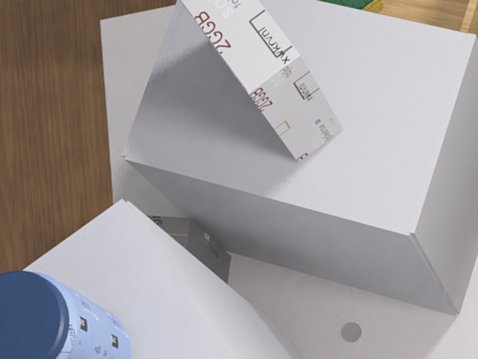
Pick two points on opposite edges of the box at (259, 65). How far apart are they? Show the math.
Actual size: about 5.5 cm
Opposite edges: (239, 81), (290, 43)
Size in the image = sqrt((290 - 239)^2 + (81 - 43)^2) = 64 px
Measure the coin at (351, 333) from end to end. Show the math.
Actual size: about 2.4 cm
Opposite edges: (351, 322), (351, 342)
Size in the image = 342 - 322 = 20 px
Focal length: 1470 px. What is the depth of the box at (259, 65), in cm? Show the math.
Depth = focal length * actual size / size in the image = 1470 * 5.5 / 64 = 126.3 cm
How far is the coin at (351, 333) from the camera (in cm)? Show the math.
Depth = focal length * actual size / size in the image = 1470 * 2.4 / 20 = 176.4 cm
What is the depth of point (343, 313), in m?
1.819
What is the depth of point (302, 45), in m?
1.503
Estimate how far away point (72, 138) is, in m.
2.938
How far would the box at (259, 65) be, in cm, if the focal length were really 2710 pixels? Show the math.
Depth = focal length * actual size / size in the image = 2710 * 5.5 / 64 = 232.9 cm
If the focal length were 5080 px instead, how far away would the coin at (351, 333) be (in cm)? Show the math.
Depth = focal length * actual size / size in the image = 5080 * 2.4 / 20 = 609.6 cm
